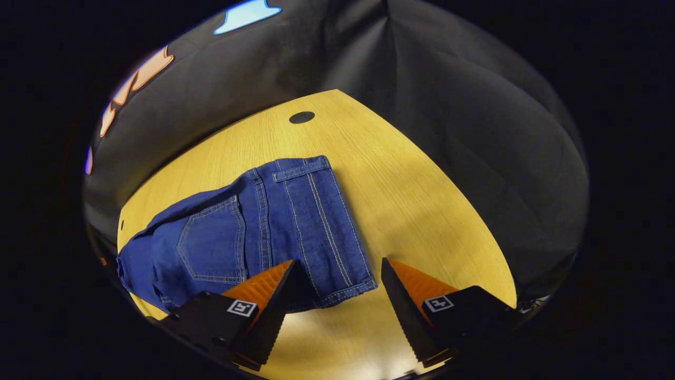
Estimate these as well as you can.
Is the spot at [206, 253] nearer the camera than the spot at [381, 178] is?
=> yep
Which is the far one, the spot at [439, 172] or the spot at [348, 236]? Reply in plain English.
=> The spot at [439, 172], I'd say.
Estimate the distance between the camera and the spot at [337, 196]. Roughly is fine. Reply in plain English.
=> It's about 171 mm away.
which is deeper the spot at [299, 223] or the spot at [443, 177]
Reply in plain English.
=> Looks like the spot at [443, 177].
